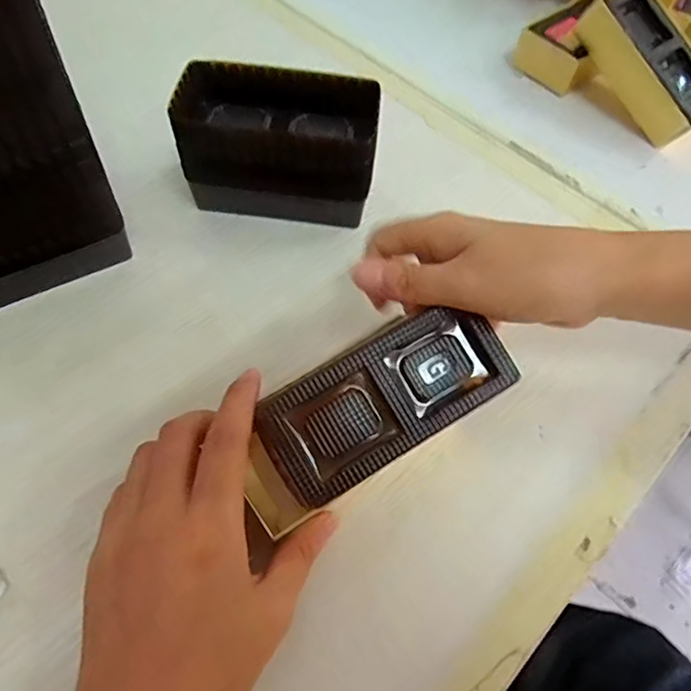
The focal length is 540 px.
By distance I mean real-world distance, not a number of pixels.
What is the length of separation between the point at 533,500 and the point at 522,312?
106 mm

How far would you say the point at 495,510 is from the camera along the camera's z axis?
267 mm

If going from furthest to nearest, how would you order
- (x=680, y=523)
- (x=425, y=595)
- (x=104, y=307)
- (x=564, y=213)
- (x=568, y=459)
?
(x=680, y=523) > (x=564, y=213) > (x=104, y=307) > (x=568, y=459) > (x=425, y=595)

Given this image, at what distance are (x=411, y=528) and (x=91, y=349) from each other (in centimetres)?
19.9

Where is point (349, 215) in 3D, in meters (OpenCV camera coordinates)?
(0.002, -0.085, 0.355)

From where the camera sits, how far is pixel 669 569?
94.6 cm

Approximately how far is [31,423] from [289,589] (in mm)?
161

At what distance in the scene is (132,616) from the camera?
0.189m

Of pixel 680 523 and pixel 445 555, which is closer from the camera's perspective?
pixel 445 555

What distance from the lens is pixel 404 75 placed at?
439mm

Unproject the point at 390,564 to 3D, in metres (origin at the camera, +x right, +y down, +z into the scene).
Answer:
(0.021, 0.102, 0.252)

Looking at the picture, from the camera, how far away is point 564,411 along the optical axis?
0.294 meters

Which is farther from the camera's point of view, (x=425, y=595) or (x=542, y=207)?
(x=542, y=207)

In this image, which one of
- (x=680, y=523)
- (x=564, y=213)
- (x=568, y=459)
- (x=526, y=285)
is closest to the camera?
(x=526, y=285)

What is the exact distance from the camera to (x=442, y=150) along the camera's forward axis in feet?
1.322

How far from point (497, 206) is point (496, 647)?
0.277m

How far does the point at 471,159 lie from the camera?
0.398 metres

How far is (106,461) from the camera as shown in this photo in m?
0.266

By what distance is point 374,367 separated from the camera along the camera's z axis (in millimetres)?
245

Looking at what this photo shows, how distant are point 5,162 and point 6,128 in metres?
0.016

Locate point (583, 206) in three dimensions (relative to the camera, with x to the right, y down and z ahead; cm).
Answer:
(16.6, -9.7, 37.7)

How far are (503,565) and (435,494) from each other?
0.044 meters

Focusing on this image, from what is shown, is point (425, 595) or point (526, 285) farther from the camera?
point (425, 595)
